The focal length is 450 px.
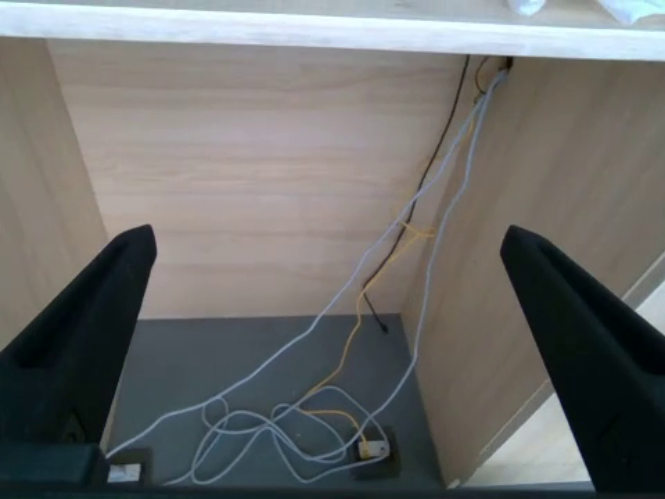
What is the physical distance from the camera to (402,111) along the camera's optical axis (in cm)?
89.7

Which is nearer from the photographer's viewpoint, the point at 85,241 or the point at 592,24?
the point at 592,24

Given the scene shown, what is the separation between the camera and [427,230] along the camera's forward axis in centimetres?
111.0

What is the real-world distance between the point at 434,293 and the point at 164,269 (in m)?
0.64

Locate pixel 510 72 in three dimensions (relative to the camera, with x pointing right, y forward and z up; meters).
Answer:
(0.294, 0.811, 0.291)

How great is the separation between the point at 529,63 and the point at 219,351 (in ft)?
3.02

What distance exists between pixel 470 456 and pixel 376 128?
0.67 m

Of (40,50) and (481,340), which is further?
(481,340)

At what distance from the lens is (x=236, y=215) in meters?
1.02

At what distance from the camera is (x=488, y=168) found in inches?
34.08

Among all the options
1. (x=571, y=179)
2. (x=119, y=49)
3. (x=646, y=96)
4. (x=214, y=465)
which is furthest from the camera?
(x=214, y=465)

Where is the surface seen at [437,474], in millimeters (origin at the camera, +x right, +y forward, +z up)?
(236, 1065, -512)

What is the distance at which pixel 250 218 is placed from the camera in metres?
1.03

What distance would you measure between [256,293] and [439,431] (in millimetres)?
547

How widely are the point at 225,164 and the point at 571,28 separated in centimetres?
71.9

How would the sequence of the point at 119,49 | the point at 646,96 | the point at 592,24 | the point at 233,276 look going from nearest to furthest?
the point at 592,24
the point at 646,96
the point at 119,49
the point at 233,276

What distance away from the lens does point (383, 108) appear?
2.911ft

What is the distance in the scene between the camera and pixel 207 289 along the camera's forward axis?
1.17m

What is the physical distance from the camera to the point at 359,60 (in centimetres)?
82.3

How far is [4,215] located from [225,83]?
0.41 meters

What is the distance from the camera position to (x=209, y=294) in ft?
3.89

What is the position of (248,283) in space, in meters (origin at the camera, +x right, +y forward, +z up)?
(-0.212, 1.178, -0.093)

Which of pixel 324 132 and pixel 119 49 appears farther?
pixel 324 132
